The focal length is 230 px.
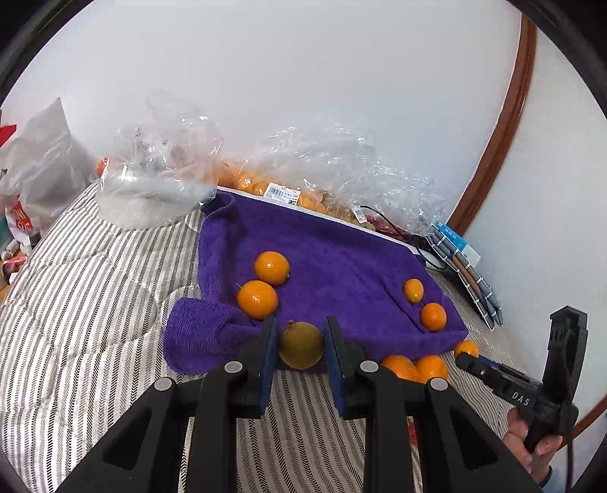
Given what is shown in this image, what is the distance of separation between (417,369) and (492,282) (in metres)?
0.61

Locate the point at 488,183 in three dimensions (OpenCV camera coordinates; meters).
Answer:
(0.645, -0.271, 0.568)

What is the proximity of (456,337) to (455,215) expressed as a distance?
612 mm

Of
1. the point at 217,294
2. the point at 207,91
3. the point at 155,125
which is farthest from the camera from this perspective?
the point at 207,91

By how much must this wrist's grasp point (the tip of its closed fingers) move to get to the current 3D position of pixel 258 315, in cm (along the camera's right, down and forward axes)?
(-3.3, 0.7, 5.2)

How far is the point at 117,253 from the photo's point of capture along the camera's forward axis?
0.596 ft

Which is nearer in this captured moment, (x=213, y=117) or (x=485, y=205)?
(x=213, y=117)

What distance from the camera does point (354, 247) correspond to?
1.200ft

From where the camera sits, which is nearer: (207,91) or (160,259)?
(160,259)

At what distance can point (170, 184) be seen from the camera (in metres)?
0.22

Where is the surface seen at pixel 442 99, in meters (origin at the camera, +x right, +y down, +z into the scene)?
(0.376, -0.433, 0.414)

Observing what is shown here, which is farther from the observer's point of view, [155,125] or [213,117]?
[213,117]

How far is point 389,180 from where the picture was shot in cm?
47.5

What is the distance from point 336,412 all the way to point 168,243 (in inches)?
9.15

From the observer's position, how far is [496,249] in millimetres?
550

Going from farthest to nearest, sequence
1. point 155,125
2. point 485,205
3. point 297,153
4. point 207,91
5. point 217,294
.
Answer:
point 485,205 > point 297,153 > point 207,91 > point 155,125 > point 217,294

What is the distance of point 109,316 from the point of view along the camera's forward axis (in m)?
0.13

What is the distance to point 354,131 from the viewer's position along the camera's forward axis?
0.44 meters

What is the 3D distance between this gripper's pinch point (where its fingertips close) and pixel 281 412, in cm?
7.3

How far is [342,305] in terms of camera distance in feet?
0.83

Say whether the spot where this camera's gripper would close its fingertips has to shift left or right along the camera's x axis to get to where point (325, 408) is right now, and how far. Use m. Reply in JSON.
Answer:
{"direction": "right", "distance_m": 0.020}

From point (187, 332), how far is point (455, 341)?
304 millimetres

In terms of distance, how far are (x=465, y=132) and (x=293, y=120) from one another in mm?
535

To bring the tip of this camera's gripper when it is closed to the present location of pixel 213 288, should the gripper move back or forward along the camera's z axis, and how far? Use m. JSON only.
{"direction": "forward", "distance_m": 0.032}

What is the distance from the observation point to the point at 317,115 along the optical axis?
400 millimetres

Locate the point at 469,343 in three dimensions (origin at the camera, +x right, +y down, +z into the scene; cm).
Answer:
(19.5, 9.3, 20.5)

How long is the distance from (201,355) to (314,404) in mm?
92
